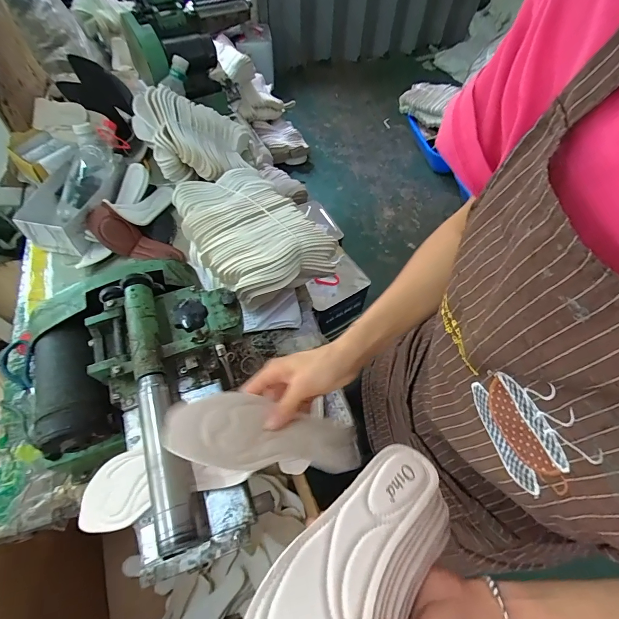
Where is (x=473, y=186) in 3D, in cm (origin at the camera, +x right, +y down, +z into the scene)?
(14.2, -10.6, 31.0)

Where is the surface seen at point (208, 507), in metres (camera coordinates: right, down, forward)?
(-0.109, 0.213, 0.384)

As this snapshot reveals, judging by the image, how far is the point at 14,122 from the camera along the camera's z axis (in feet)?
3.361

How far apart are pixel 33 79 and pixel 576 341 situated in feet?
5.990

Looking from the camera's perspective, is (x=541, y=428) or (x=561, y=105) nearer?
(x=561, y=105)

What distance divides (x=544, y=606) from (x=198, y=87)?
135.3cm

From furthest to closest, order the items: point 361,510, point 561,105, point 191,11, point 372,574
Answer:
point 191,11 → point 361,510 → point 372,574 → point 561,105

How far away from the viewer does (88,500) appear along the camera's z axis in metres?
0.409

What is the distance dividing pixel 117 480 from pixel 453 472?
372mm

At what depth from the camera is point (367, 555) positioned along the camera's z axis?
0.241m

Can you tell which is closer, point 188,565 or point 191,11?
point 188,565

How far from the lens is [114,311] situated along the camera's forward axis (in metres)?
0.479

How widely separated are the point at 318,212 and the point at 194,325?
115.5 centimetres

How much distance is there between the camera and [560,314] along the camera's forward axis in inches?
7.19

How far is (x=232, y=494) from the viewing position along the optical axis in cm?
39.2

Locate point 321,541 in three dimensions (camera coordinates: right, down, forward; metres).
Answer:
(0.009, 0.159, 0.244)

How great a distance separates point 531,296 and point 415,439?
27.3 cm

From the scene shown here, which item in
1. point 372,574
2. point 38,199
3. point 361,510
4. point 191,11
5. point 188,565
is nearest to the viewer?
point 372,574

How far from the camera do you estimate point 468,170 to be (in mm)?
302

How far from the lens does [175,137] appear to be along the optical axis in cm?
85.6

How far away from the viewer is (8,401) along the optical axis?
0.674 m

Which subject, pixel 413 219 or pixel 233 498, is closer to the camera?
pixel 233 498

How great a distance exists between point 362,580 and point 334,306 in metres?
1.016
